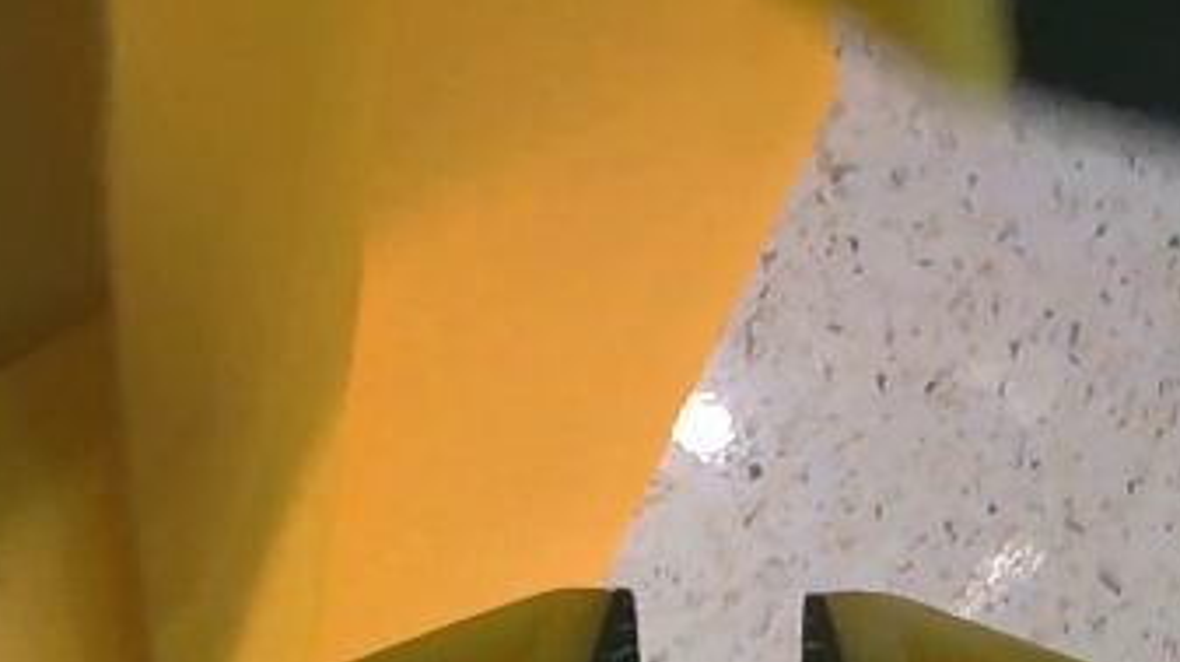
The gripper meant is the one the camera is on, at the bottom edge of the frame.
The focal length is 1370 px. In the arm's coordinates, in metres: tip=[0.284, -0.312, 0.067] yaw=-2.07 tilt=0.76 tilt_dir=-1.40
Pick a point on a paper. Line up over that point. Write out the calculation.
Paper: pixel (425, 19)
Spot straight below the gripper: (391, 476)
Gap right in the image ≈ 0.004 m
Gap up in the image ≈ 0.047 m
Image right, in the arm's axes = (cos(yaw), sin(yaw)) = (cos(-2.07), sin(-2.07)) = (-0.479, -0.878)
Image up, in the arm's axes = (-sin(yaw), cos(yaw)) = (0.878, -0.479)
Move = gap right × image right + gap up × image up = 0.004 × (-0.479, -0.878) + 0.047 × (0.878, -0.479) = (0.039, -0.026) m
New position = tip + move = (0.284, -0.312) + (0.039, -0.026) = (0.323, -0.338) m
Length of the move = √(0.039² + (-0.026)²) = 0.047 m
Lined up before moving (within 0.02 m)? 0.047 ≥ 0.02, so no
